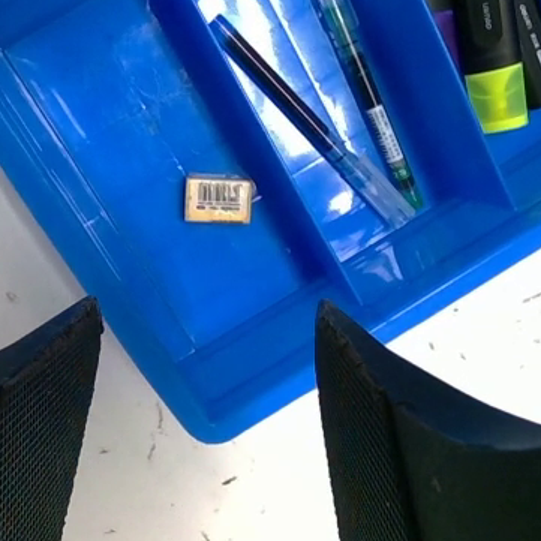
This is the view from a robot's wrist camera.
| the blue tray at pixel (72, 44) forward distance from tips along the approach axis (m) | 0.170 |
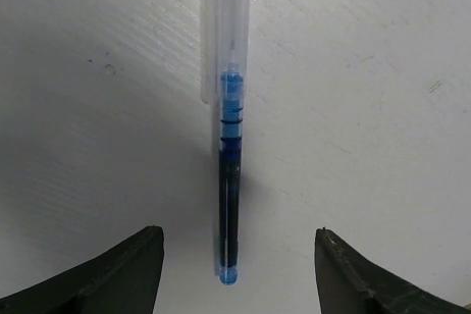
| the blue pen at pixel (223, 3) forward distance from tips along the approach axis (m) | 0.061 |
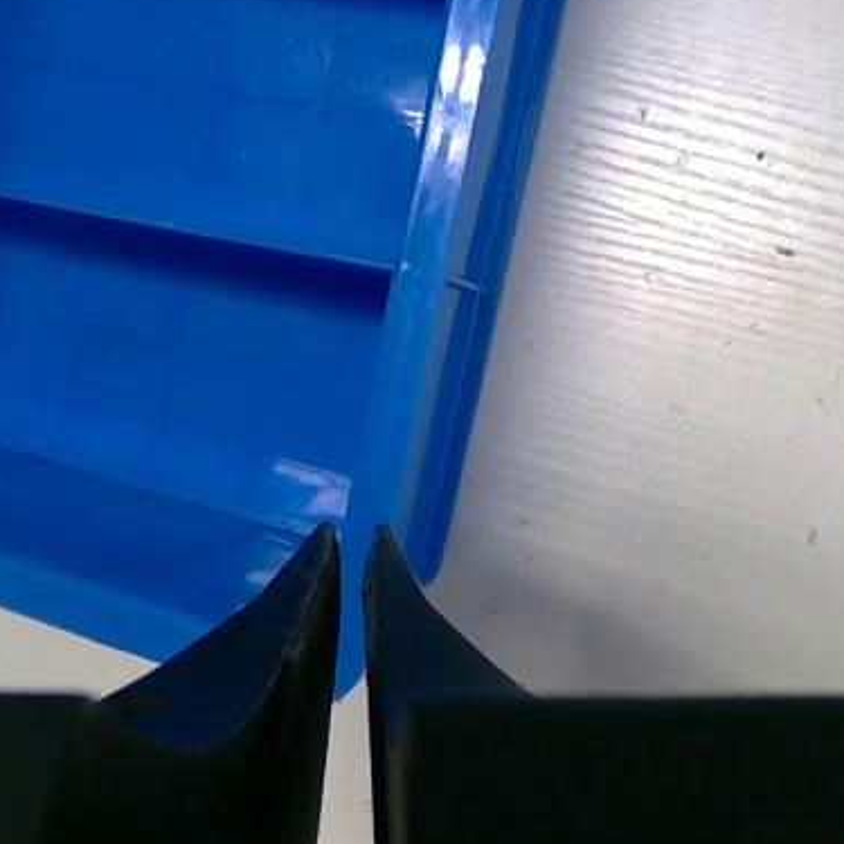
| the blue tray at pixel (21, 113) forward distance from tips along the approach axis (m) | 0.174 |
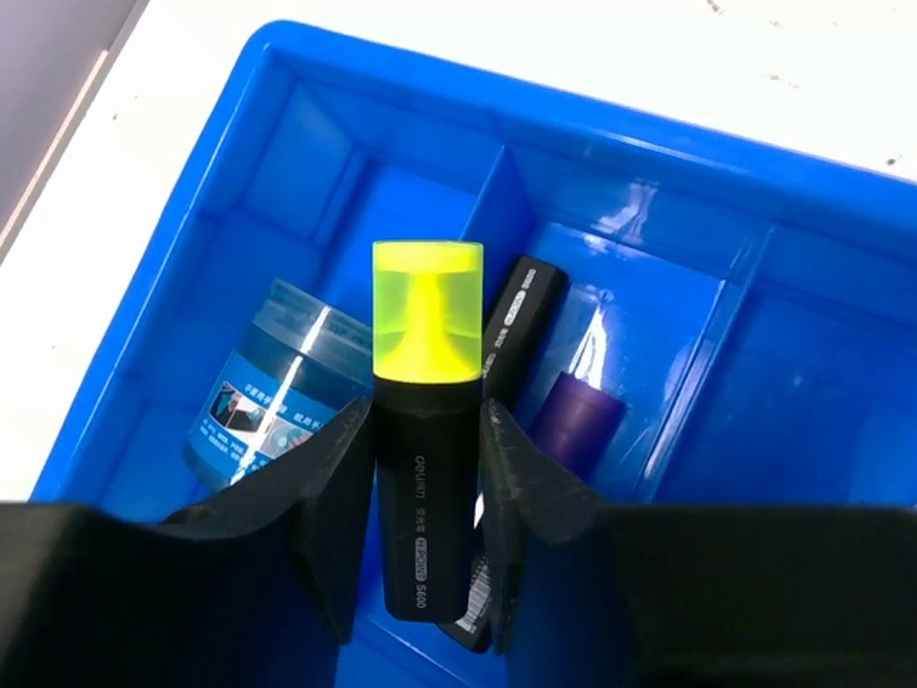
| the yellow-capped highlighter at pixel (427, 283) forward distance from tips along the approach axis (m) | 0.007 |
